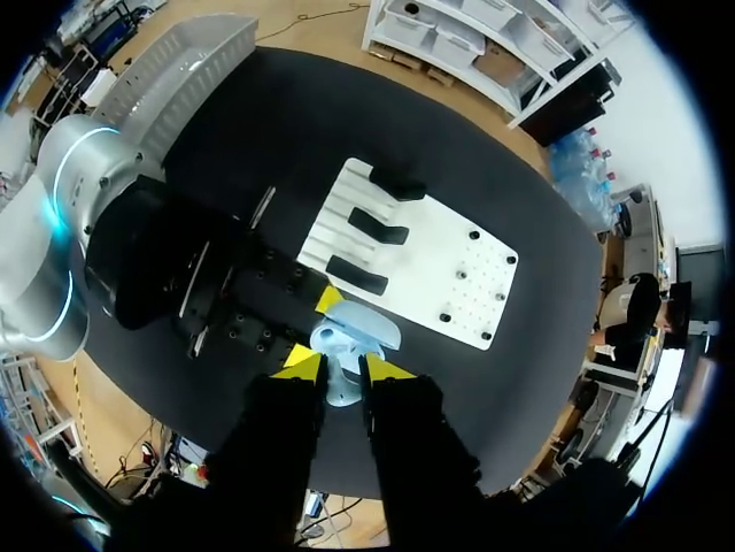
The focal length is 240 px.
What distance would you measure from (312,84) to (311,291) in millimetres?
340

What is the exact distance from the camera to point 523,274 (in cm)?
32.7

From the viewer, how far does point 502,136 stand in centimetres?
121.1

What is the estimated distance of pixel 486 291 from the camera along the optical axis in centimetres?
30.9

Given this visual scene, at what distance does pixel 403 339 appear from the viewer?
297 mm

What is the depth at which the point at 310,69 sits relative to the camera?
0.981 feet

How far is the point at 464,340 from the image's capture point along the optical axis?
30.2 cm

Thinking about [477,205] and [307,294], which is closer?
[307,294]

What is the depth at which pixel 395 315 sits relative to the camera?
29.6cm

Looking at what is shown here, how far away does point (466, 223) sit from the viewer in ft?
1.014

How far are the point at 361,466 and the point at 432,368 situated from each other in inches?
7.61

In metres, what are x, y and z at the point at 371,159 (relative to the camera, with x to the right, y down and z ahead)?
(0.025, -0.146, 0.303)

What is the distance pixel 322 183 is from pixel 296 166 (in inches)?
1.64

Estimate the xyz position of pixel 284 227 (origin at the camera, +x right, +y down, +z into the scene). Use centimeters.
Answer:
(-8.3, -5.0, 28.5)

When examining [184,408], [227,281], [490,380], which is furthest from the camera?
[490,380]

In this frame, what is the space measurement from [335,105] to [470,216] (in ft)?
0.841

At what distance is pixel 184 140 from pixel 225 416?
0.411 metres

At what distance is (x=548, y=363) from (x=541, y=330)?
0.086 m

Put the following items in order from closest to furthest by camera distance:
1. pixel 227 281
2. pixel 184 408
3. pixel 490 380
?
pixel 227 281, pixel 184 408, pixel 490 380

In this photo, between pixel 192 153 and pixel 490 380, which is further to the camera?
pixel 490 380

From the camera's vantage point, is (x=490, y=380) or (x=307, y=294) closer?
(x=307, y=294)

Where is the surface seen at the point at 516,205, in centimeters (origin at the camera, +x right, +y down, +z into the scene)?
(27.5, -10.6, 33.2)

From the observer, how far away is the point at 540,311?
0.331 m
